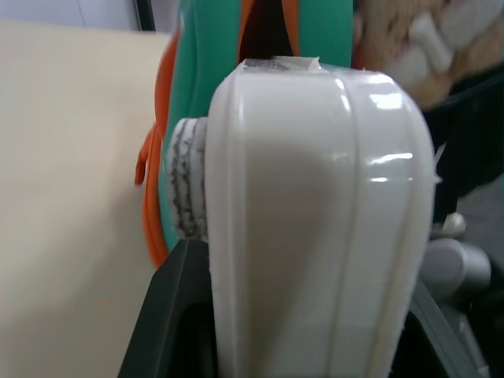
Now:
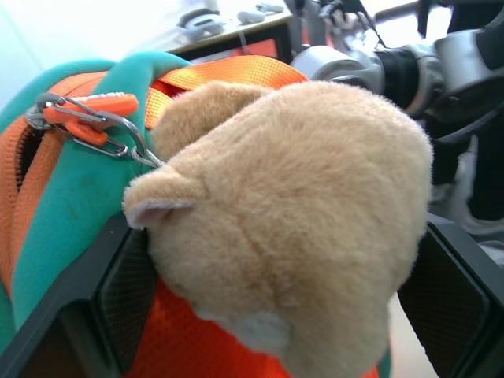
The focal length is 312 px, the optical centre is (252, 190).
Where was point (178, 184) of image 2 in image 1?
out of view
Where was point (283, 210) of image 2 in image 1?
out of view
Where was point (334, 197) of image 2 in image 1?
out of view
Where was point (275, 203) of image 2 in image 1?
out of view
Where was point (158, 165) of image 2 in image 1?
out of view
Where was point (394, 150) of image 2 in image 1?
out of view
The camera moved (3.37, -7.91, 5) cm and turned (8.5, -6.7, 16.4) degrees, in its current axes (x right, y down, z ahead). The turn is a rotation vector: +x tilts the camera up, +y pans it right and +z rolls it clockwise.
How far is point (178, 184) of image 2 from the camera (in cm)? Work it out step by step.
Same point in image 1: out of view, so can't triangulate
Depth ≈ 6.6 cm
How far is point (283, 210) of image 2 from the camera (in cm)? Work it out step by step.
Same point in image 1: out of view, so can't triangulate
Depth ≈ 6.1 cm
